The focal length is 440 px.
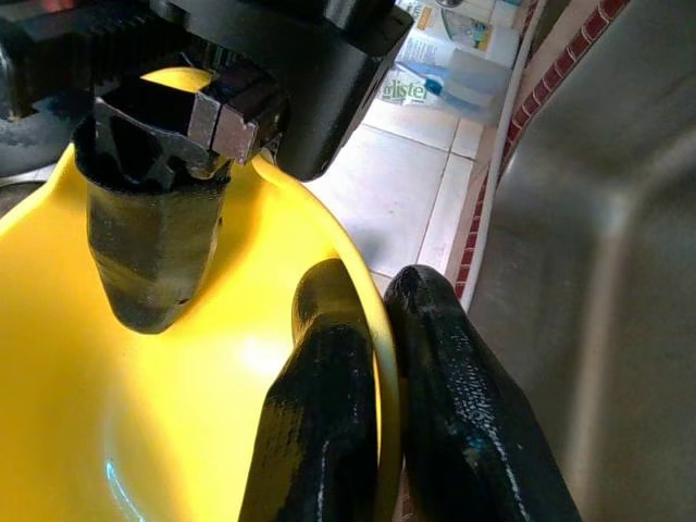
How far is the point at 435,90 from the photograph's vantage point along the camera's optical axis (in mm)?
522

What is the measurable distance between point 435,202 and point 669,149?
0.264 m

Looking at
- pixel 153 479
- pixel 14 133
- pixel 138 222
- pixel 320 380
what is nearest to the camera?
pixel 320 380

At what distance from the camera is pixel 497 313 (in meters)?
0.443

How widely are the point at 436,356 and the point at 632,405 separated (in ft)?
1.312

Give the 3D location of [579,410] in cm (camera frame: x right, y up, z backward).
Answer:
(21.6, -14.2, -41.3)

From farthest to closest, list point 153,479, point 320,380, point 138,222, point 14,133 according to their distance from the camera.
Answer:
point 14,133, point 153,479, point 138,222, point 320,380

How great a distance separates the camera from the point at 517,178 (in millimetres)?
472

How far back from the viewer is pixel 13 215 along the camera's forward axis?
10.7 cm

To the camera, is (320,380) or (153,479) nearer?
(320,380)

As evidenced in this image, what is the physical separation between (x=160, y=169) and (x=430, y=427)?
0.211 ft

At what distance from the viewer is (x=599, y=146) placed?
0.434 meters

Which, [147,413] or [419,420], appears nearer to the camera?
[419,420]

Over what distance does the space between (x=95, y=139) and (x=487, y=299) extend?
0.416 m

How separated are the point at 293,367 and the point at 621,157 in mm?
477

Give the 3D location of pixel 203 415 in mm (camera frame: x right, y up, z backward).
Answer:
(-46, -48, -134)

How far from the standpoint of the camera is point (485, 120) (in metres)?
0.526

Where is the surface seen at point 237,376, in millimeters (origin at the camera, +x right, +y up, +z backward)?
(-35, -36, -135)

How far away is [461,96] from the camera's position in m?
0.510

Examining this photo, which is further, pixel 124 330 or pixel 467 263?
pixel 467 263

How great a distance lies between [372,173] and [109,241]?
516 mm

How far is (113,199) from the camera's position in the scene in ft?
0.276

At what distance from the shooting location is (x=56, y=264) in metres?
0.119
